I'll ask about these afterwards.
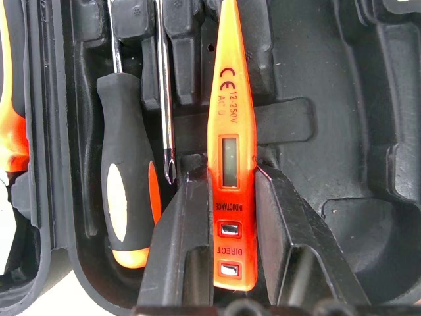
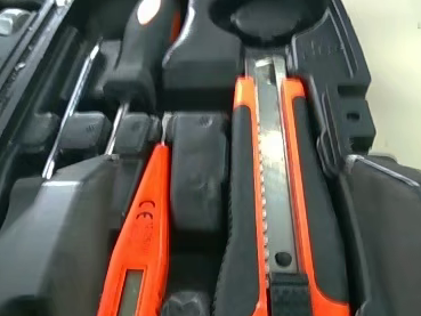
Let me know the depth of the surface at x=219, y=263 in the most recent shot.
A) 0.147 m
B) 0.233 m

A) 0.147 m

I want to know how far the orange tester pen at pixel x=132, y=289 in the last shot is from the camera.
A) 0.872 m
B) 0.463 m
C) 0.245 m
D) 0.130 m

D) 0.130 m

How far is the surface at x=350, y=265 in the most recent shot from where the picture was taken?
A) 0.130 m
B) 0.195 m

A) 0.130 m

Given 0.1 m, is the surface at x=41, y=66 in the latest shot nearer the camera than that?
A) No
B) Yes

A) No

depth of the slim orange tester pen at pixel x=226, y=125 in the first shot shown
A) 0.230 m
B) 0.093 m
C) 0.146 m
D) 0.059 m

B) 0.093 m

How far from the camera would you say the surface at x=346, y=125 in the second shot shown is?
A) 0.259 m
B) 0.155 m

B) 0.155 m

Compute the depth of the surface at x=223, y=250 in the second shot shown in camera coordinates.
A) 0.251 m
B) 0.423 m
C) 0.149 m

C) 0.149 m

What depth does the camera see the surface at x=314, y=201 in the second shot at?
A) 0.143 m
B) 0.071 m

A) 0.143 m

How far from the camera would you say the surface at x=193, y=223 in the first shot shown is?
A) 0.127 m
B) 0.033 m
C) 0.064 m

C) 0.064 m

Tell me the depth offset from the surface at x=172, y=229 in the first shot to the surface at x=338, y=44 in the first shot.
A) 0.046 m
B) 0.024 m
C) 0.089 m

A) 0.046 m

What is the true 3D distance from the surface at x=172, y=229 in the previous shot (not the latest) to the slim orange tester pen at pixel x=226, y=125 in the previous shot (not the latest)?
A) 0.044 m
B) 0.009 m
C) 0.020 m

A) 0.044 m

